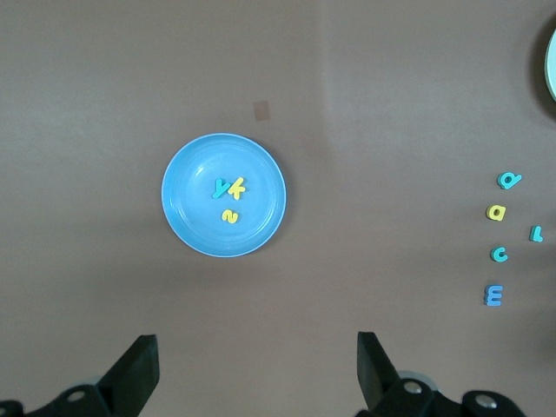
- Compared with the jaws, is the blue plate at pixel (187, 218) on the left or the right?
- left
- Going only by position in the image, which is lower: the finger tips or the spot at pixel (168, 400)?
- the spot at pixel (168, 400)
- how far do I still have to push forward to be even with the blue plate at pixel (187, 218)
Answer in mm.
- 392 mm
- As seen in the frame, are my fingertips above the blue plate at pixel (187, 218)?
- no
